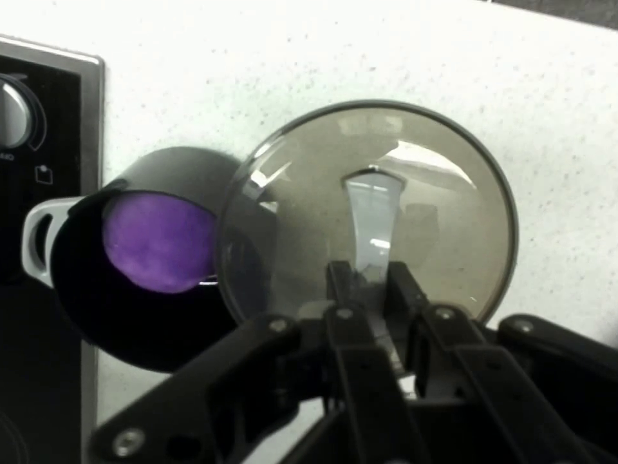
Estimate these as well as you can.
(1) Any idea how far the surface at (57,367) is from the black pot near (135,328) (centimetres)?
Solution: Around 16.1 cm.
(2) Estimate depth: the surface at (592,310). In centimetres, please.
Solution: Around 32.8 cm.
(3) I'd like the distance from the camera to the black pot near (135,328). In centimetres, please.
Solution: Around 26.8 cm.
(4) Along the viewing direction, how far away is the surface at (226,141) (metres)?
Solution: Around 0.282 m.
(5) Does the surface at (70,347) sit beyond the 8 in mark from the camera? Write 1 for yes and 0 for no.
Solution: 1
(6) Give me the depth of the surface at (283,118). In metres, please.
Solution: Around 0.275 m.
